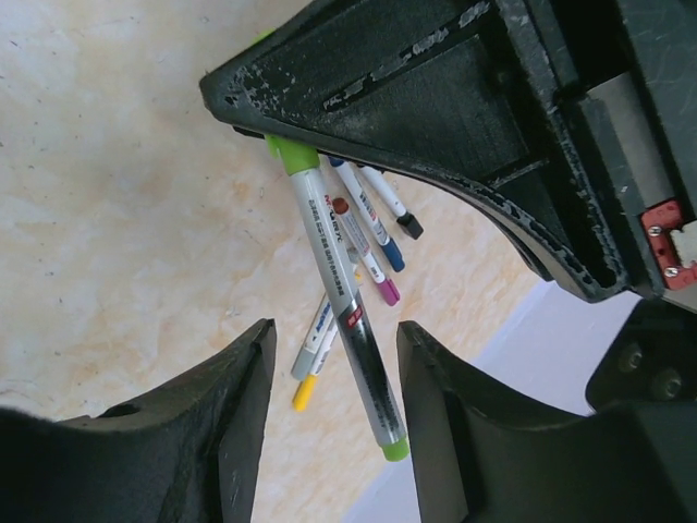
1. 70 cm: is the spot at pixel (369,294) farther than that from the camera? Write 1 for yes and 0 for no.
0
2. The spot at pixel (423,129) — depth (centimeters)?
roughly 11.4 cm
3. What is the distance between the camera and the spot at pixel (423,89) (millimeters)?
roughly 111 mm
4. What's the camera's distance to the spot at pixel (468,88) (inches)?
roughly 4.3 in
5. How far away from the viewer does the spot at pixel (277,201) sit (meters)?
roughly 0.271 m
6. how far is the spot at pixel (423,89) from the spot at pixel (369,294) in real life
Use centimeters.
roughly 28.3 cm
